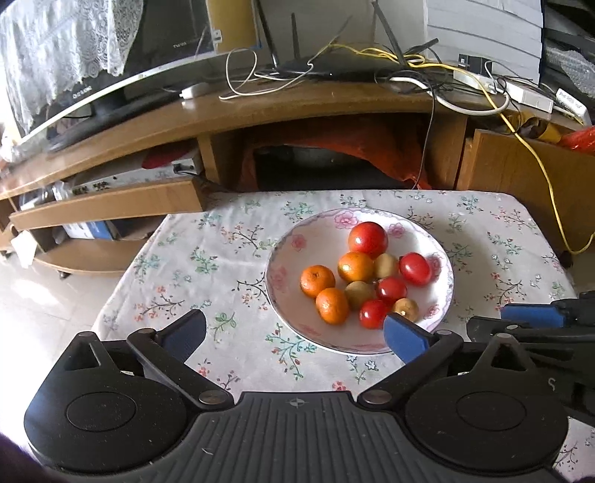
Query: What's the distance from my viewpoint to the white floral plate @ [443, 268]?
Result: The camera is 0.255 m from the white floral plate @ [443, 268].
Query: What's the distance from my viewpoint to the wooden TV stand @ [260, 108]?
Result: The camera is 0.336 m from the wooden TV stand @ [260, 108].
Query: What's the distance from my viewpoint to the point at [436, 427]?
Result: The camera is 0.046 m from the point at [436, 427].
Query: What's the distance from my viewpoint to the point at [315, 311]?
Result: The camera is 0.259 m from the point at [315, 311].
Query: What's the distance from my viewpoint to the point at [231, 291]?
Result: The camera is 0.298 m from the point at [231, 291].
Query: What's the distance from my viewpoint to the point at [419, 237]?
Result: The camera is 0.291 m from the point at [419, 237].
